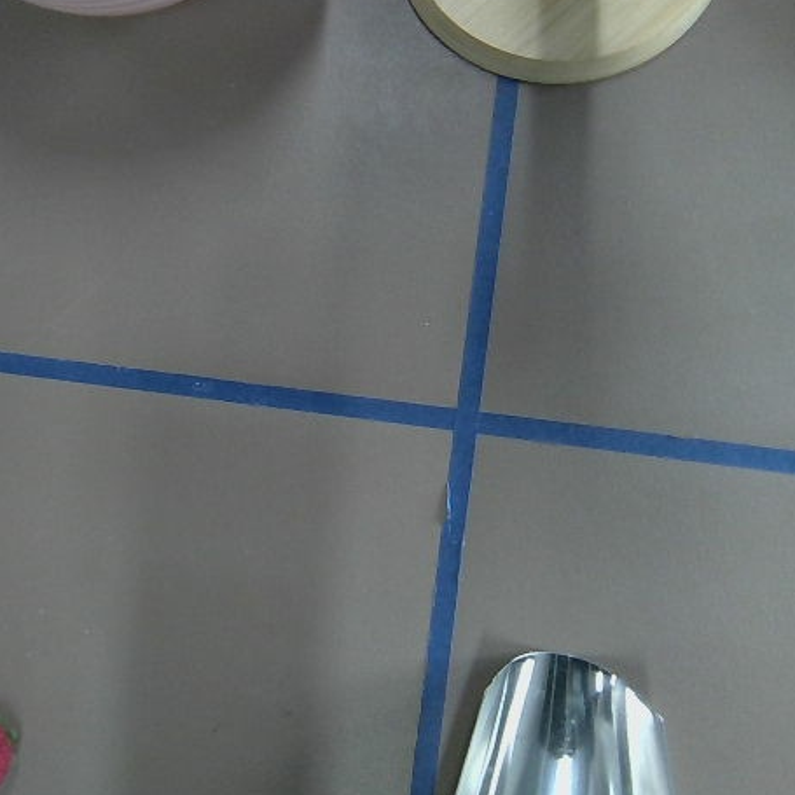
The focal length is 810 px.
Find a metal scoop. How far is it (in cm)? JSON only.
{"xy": [565, 732], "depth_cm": 32.7}
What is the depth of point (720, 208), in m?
0.353
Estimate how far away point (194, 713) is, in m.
0.359
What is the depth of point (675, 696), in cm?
33.8
